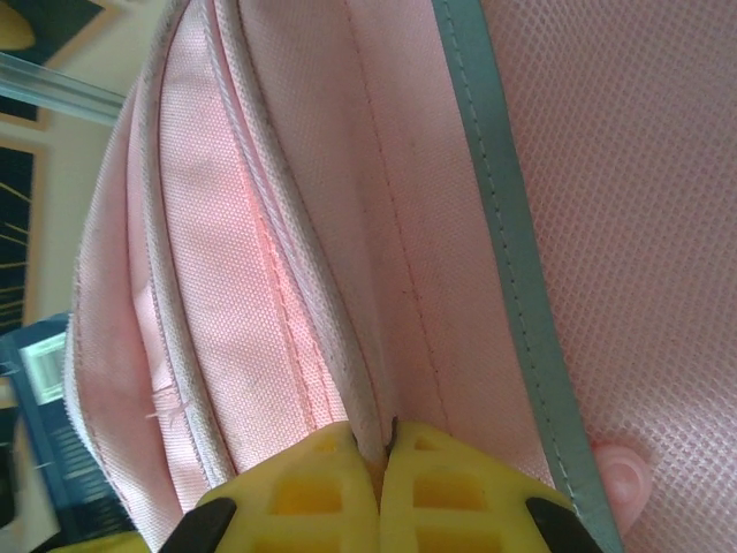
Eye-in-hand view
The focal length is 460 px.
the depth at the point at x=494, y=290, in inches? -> The point at x=494, y=290 is at a depth of 4.1 inches.
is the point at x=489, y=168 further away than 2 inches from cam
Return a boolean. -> True
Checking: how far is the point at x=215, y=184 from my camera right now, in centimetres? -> In camera coordinates, the point at x=215, y=184 has a depth of 11.1 centimetres.
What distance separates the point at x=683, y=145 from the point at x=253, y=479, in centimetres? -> The point at x=253, y=479 lies at a distance from the point at x=683, y=145 of about 10.2 centimetres.
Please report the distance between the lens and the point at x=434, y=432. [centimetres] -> From the lens, the point at x=434, y=432 is about 8.4 centimetres away.
